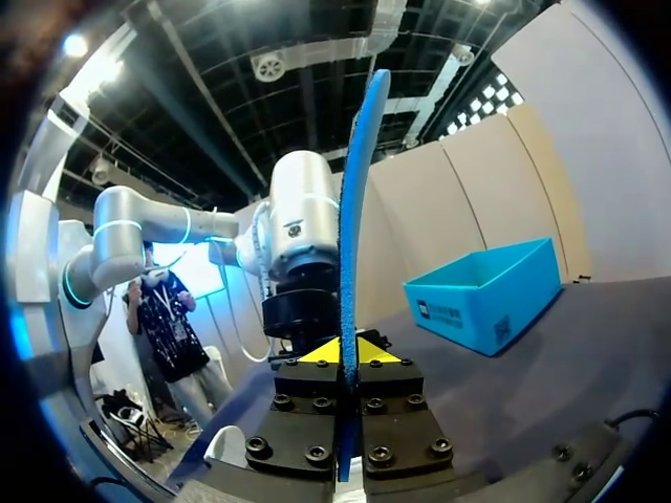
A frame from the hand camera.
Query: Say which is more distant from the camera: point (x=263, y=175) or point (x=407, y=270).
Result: Point (x=263, y=175) lies farther out.
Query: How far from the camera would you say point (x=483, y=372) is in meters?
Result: Around 0.29 m.
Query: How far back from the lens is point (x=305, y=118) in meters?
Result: Close to 4.49 m.
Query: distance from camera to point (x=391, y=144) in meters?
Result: Looks like 5.88 m.
